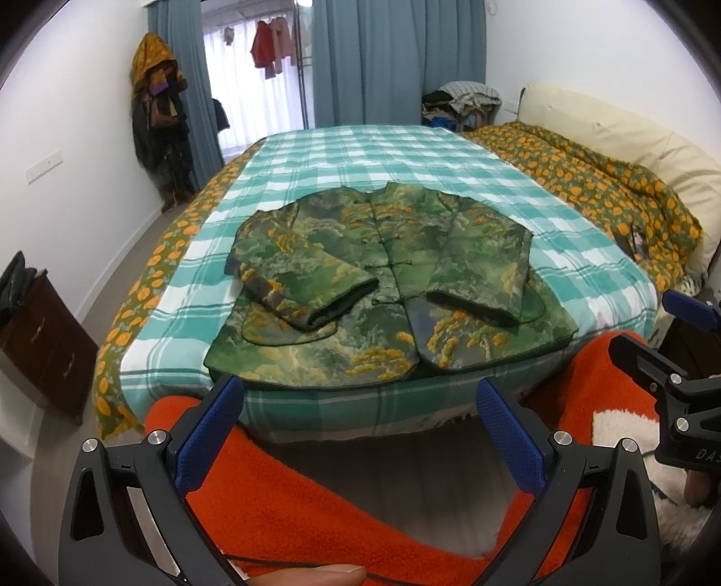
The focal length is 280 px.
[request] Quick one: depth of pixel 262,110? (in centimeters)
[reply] approx. 310.7 centimeters
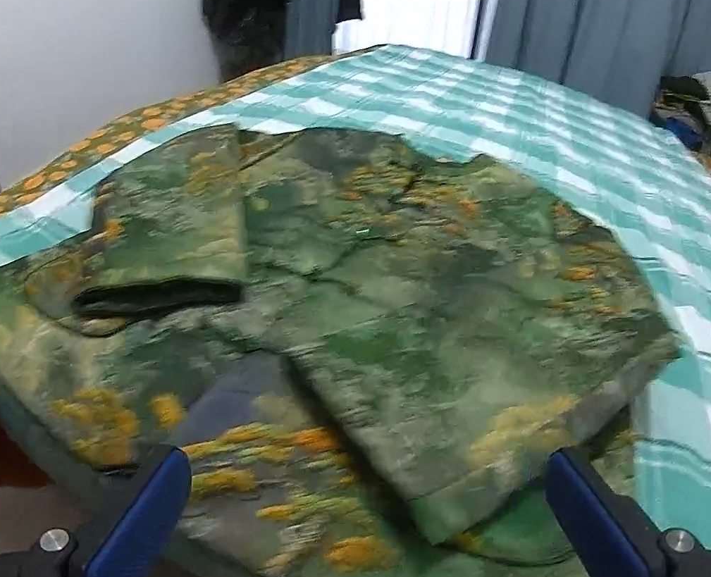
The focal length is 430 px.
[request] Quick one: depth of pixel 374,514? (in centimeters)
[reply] approx. 20.9 centimeters
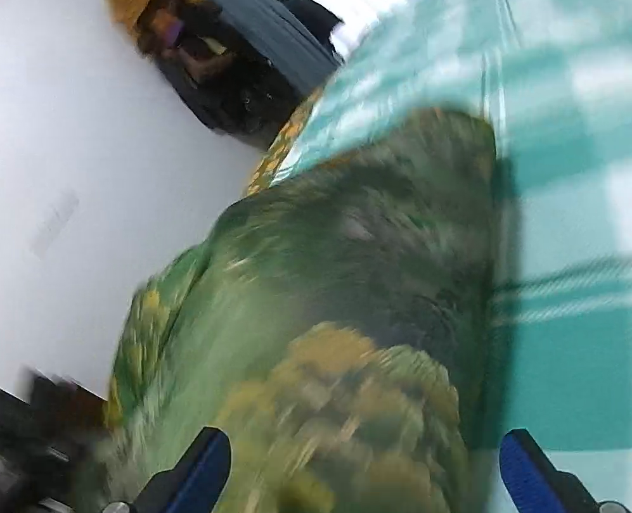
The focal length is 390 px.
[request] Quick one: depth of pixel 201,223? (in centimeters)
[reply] approx. 214.2 centimeters
